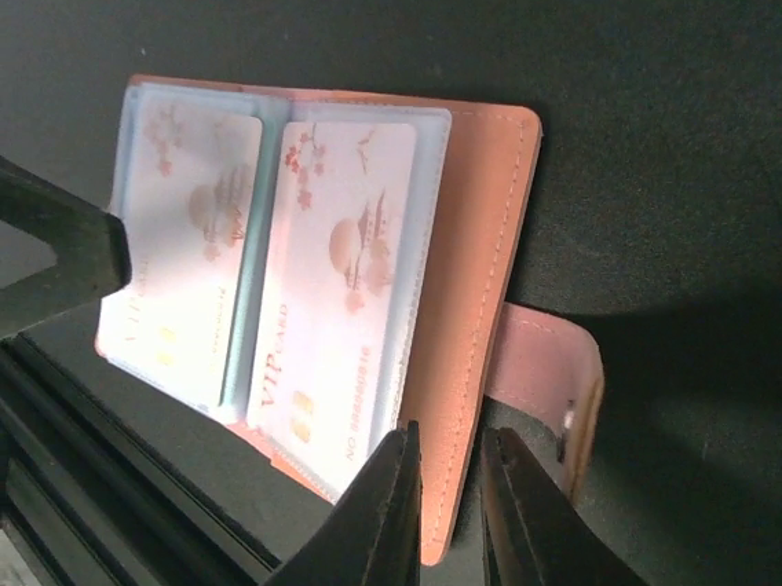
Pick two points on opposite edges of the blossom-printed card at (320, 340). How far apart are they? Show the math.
True size ≈ 8.7 cm
Opposite edges: (303, 466), (352, 123)
Size in the image = √((352 − 303)² + (466 − 123)²) = 346 px
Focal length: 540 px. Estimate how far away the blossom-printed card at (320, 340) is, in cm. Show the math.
Depth = focal length × true size / size in the image = 540 × 8.7 / 346 = 13.6 cm
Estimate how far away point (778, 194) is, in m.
0.092
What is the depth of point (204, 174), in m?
0.156
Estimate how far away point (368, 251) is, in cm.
11.9
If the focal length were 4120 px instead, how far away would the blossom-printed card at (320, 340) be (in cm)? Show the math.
Depth = focal length × true size / size in the image = 4120 × 8.7 / 346 = 103.6 cm
